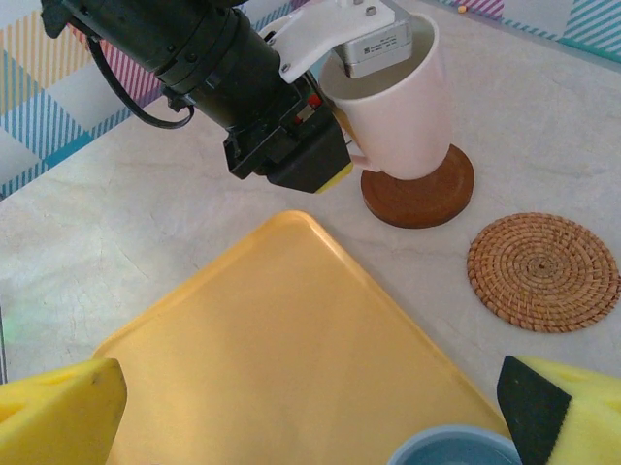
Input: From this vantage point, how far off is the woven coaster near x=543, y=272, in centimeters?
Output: 30.2 centimeters.
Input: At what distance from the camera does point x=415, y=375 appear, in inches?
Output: Around 11.4 inches.
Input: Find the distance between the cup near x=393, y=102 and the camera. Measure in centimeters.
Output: It's 22.5 centimeters away.
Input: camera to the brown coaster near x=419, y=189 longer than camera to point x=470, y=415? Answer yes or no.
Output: yes
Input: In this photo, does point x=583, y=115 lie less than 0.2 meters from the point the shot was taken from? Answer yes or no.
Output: no
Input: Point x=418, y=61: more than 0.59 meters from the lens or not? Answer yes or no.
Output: no
